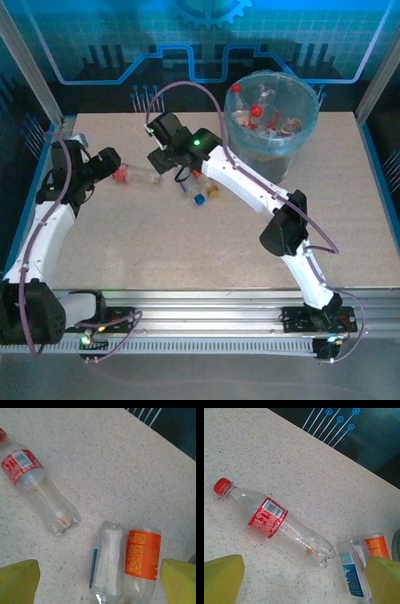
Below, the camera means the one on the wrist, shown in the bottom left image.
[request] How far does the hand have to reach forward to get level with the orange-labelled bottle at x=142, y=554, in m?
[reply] about 0.132 meters
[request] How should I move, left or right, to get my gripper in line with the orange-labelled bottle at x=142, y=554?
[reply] right
